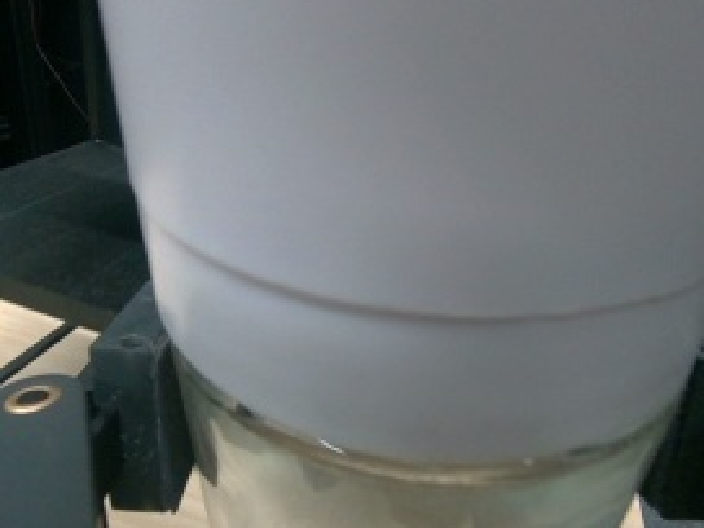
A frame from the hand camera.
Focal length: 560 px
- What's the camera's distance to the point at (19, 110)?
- Approximately 142.0 cm
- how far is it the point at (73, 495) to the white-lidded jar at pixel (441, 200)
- Approximately 4.5 cm
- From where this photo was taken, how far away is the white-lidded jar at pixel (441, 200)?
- Approximately 4.4 cm
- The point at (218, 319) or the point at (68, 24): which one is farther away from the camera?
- The point at (68, 24)
